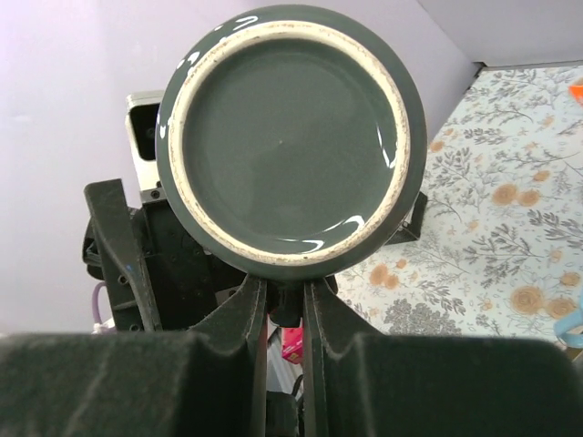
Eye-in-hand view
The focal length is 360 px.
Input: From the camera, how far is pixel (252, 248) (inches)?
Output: Around 4.2 in.
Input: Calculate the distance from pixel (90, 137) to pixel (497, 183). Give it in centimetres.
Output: Roughly 70.9 cm.
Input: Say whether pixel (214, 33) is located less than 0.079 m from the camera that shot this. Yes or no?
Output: No.
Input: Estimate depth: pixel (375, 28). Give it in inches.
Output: Its depth is about 28.4 in.
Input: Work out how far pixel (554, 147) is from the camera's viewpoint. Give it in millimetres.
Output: Estimated at 537 mm.
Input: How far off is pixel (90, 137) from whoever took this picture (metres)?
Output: 0.636 m.
